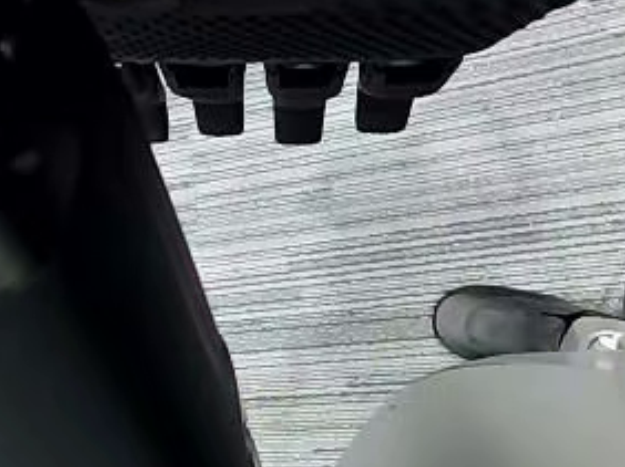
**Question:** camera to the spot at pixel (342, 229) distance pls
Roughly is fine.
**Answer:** Maybe 652 millimetres.

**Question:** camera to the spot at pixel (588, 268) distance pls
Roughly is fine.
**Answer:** Maybe 593 millimetres.

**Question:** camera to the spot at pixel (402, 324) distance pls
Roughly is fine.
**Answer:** Maybe 626 millimetres.

